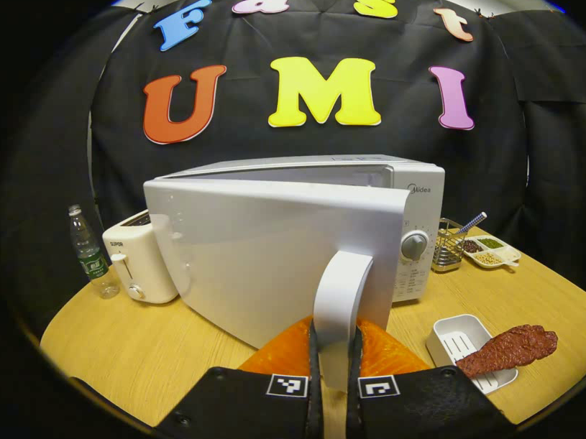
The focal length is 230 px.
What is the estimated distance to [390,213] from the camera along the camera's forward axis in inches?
4.01

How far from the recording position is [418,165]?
258 mm

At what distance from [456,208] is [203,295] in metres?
0.84

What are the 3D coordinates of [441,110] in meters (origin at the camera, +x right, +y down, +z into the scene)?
(0.493, -0.443, 0.593)

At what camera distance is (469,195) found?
67.0 centimetres

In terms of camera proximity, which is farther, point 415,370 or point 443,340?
point 443,340

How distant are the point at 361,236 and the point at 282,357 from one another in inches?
3.14

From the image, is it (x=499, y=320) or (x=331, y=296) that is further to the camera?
(x=499, y=320)

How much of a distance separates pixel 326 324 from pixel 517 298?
17.28 inches

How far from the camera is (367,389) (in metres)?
0.06

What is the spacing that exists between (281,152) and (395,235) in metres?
0.64

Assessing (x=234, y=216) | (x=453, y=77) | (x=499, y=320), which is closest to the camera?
(x=234, y=216)

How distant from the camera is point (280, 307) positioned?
17.1 centimetres

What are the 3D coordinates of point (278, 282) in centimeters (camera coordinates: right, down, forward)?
(-1.2, 5.1, 16.0)

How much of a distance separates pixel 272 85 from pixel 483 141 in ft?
2.67

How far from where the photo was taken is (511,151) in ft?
1.95

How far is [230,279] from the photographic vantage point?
19.8 centimetres

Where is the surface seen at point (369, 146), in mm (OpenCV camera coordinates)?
(240, -271, 676)

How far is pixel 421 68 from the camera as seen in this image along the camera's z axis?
1.840ft

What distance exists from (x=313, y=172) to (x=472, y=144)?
745 millimetres

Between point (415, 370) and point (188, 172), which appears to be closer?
point (415, 370)

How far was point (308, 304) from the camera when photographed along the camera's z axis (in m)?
0.15

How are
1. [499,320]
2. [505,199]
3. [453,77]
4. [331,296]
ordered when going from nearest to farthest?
[331,296] < [499,320] < [453,77] < [505,199]
